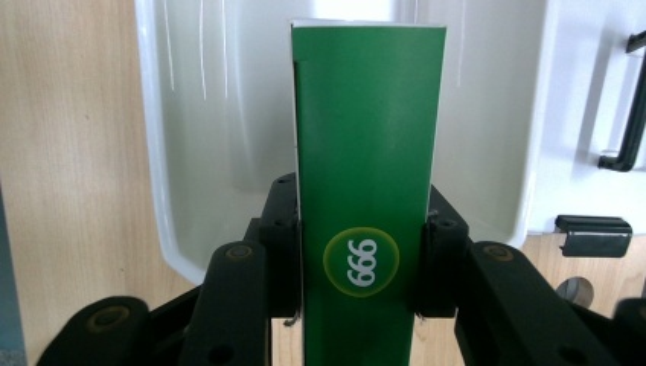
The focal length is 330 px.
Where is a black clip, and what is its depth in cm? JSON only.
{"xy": [594, 232], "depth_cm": 28.3}
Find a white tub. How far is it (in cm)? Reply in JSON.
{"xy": [154, 153], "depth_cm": 13.3}
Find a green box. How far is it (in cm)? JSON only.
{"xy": [369, 138], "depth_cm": 7.2}
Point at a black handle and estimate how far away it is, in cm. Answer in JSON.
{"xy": [633, 128], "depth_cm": 24.0}
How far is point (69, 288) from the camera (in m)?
0.265
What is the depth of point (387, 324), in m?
0.085
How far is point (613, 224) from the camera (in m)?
0.288
